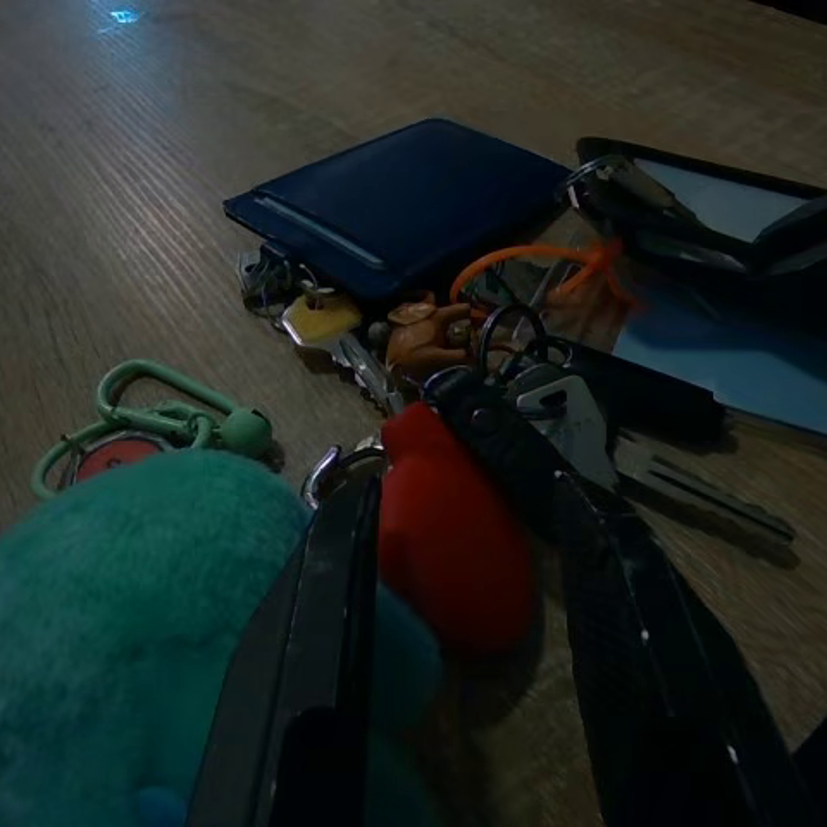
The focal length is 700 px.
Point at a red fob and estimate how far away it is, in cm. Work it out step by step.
Location: (450, 536)
Edges: (388, 467), (520, 637)
Apparent span = sqrt((520 - 388)**2 + (637 - 467)**2) = 215 px
Real span ~ 4.3 cm
Depth = focal length * real span / apparent span = 700 * 4.3 / 215 = 14.0 cm
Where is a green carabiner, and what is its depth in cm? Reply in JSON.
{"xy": [147, 405], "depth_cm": 19.4}
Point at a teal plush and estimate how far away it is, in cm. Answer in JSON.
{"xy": [123, 638], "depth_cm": 9.8}
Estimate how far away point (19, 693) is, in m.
0.095
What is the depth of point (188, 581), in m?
0.106
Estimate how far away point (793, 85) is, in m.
0.309
